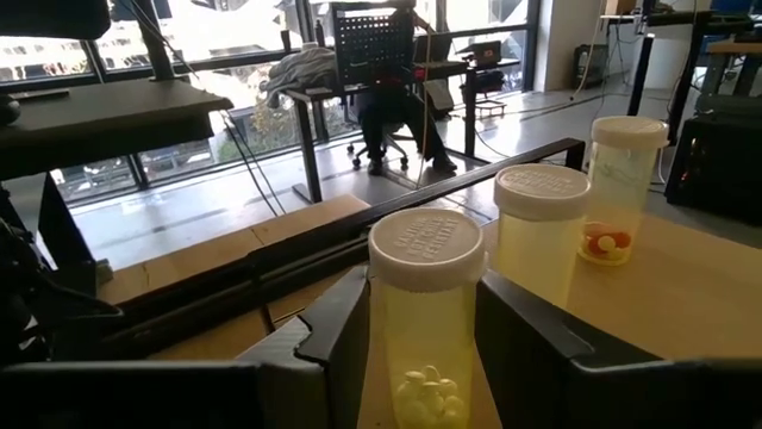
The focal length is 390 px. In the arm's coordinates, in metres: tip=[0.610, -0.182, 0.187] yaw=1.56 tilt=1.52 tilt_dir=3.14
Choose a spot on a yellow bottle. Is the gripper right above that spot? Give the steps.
Yellow bottle: at (425, 316)
Spot straight below the gripper: (426, 280)
Gap right in the image: about -0.002 m
Gap up in the image: about -0.020 m
Image right, in the arm's axes = (cos(yaw), sin(yaw)) = (cos(1.56), sin(1.56)) = (0.011, 1.000)
Image up, in the arm's axes = (-sin(yaw), cos(yaw)) = (-1.000, 0.011)
Move = gap right * image right + gap up * image up = -0.002 * (0.011, 1.000) + (-0.020) * (-1.000, 0.011) = (0.020, -0.002) m
Target = tip + move = (0.610, -0.182) + (0.020, -0.002) = (0.630, -0.184) m
Distance to move = sqrt(0.020^2 + (-0.002)^2) = 0.02010 m
Lined up (within 0.02 m)? 0.02010 >= 0.02, so no
